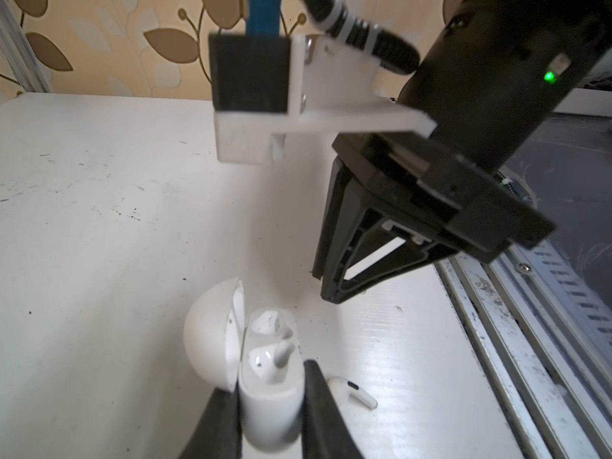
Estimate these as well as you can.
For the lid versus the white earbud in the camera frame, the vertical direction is up.
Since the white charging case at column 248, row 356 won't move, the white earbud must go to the left in the image to meet it.
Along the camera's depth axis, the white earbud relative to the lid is farther.
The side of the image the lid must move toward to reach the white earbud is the right.
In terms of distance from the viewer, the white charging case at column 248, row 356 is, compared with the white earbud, closer.
